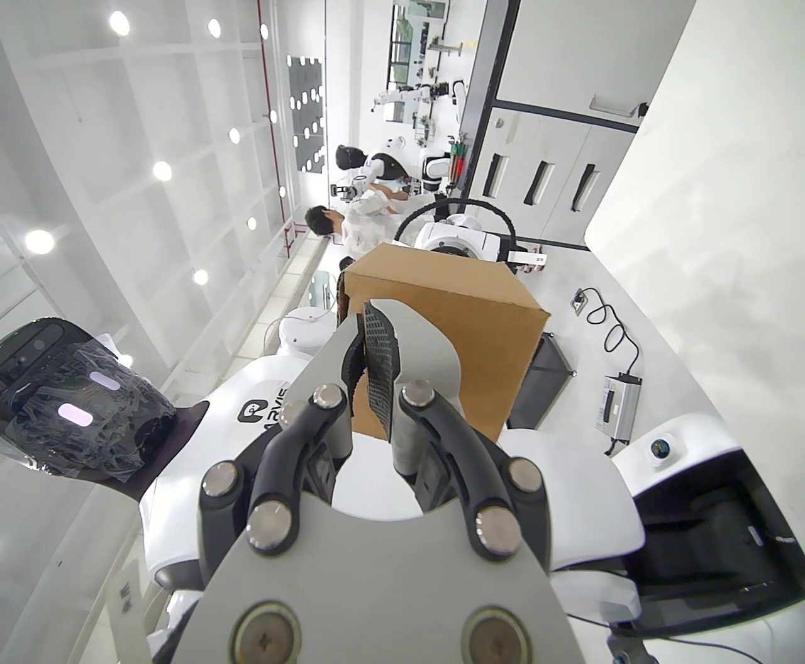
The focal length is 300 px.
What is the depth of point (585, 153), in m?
0.81
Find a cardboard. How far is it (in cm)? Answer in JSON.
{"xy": [479, 305], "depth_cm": 12.0}
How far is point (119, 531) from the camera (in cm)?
347.8
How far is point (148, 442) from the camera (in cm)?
38.8
